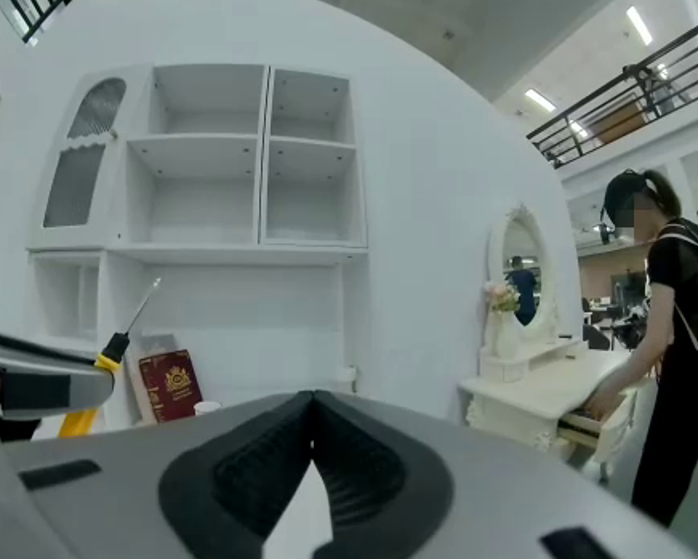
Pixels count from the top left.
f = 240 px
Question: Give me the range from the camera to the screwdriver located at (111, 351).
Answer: 117 millimetres

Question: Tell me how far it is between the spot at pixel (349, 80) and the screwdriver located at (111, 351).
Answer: 975 millimetres

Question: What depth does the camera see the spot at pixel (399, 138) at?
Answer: 1026 millimetres

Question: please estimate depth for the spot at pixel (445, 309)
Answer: 1025 millimetres

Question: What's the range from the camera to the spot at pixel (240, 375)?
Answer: 734 millimetres

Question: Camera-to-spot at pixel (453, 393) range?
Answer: 1015 millimetres

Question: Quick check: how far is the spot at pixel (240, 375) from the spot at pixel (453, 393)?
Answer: 900 millimetres

